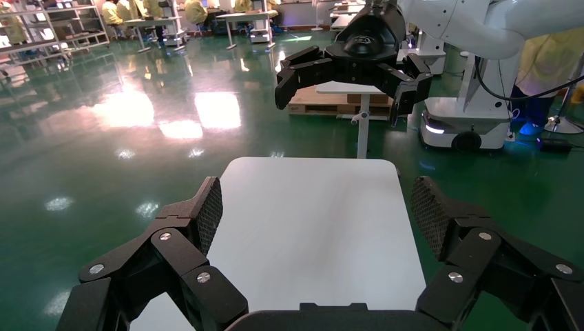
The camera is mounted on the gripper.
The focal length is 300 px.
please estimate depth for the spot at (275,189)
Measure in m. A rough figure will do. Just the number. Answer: 0.83
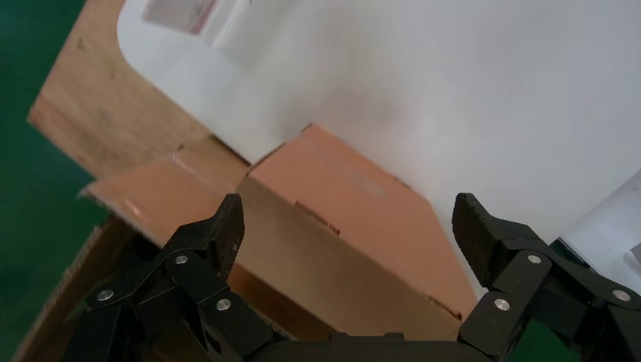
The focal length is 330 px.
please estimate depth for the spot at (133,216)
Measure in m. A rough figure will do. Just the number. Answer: 0.24
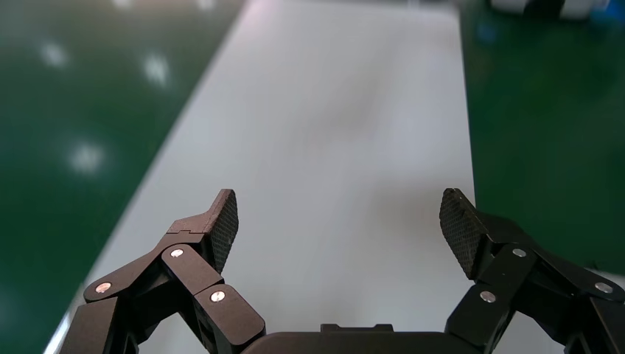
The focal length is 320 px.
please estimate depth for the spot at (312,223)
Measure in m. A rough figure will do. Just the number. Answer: 0.49
